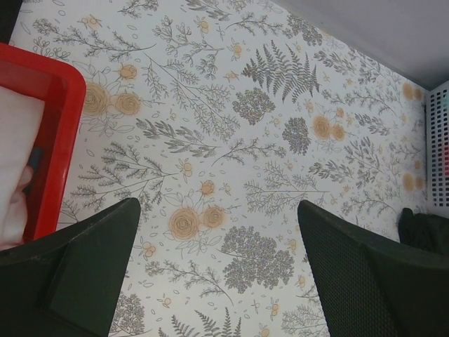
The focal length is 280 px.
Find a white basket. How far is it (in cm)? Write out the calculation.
Position in the image: (437, 119)
Opposite edges: (437, 88), (437, 214)
Span in pixels = 214 − 88 = 126 px
Actual span ≈ 27.5 cm
Distance from the camera = focal length × actual span ÷ span in pixels = 280 × 27.5 ÷ 126 = 61.1 cm
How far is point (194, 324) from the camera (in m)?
0.34
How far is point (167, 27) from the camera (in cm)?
35.7
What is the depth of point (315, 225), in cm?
12.2
